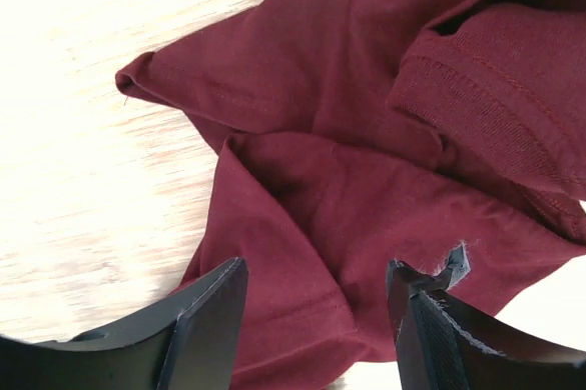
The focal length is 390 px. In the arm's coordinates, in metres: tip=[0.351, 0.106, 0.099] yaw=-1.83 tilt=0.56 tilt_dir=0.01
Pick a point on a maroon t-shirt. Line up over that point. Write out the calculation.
Maroon t-shirt: at (339, 102)
Spot straight below the gripper: (335, 221)
Offset right in the picture: about -0.001 m
Offset up in the picture: about 0.058 m
Picture right, in the arm's axes = (cos(yaw), sin(yaw)) = (cos(-1.83), sin(-1.83)) = (-0.256, -0.967)
Picture up, in the arm's axes = (-sin(yaw), cos(yaw)) = (0.967, -0.256)
Move = offset right * picture right + offset up * picture up = -0.001 * (-0.256, -0.967) + 0.058 * (0.967, -0.256) = (0.056, -0.014) m
Goal = tip + move = (0.351, 0.106) + (0.056, -0.014) = (0.407, 0.092) m
Distance to move = sqrt(0.056^2 + (-0.014)^2) = 0.058 m
Lined up before the move (within 0.02 m)? 0.058 >= 0.02, so no
